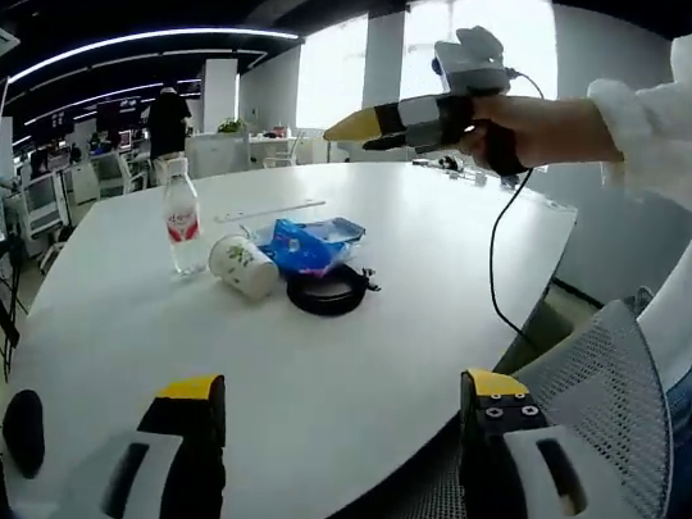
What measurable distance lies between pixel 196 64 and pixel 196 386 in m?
6.639

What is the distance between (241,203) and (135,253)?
34.0 cm

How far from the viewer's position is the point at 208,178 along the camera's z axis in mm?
995

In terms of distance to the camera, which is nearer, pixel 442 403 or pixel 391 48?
pixel 442 403

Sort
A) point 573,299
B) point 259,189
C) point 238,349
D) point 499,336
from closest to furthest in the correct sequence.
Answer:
1. point 238,349
2. point 499,336
3. point 259,189
4. point 573,299

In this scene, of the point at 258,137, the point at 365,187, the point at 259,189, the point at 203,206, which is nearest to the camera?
the point at 203,206

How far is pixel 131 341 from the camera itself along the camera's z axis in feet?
0.766

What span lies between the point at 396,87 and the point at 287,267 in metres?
3.034

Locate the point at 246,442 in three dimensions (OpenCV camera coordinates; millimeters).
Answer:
(-79, 147, 169)

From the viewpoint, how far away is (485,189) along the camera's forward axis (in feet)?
3.984

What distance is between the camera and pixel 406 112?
19.9 centimetres

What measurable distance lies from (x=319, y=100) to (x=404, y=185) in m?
3.535

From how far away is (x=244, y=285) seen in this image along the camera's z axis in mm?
316

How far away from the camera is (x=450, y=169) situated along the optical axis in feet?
5.562

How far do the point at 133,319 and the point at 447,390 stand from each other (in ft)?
1.247

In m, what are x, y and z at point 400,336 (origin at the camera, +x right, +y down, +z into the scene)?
(0.063, 0.088, 0.297)

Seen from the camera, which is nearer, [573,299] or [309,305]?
[309,305]

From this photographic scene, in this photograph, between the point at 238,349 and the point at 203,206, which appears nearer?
the point at 238,349

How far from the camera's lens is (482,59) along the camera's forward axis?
17.5 centimetres

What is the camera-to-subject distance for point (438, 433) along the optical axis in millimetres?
187

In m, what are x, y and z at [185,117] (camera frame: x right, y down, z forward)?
(-1.587, -1.404, 2.051)

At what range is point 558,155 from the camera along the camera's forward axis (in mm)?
173

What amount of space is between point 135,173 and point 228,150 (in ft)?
5.193
